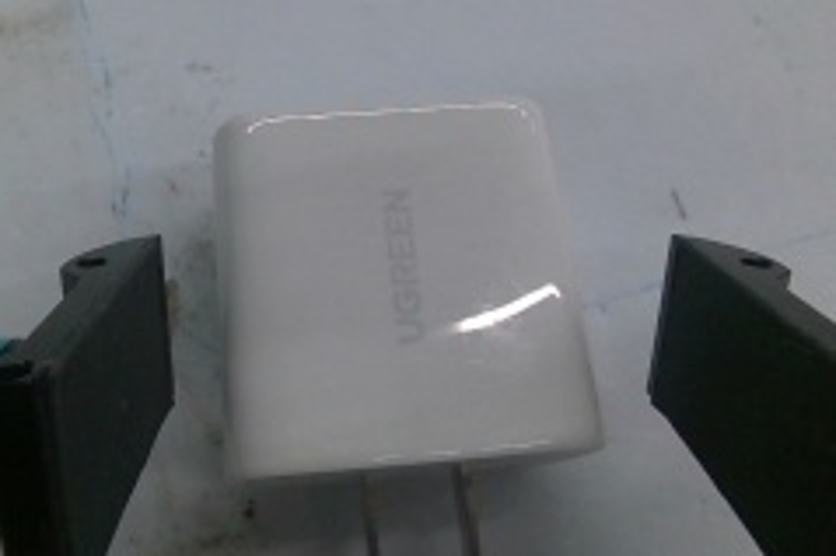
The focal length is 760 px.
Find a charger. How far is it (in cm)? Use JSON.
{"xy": [404, 347], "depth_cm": 9.2}
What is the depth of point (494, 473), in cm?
11.6
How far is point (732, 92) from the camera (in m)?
0.138
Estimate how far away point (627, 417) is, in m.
0.119
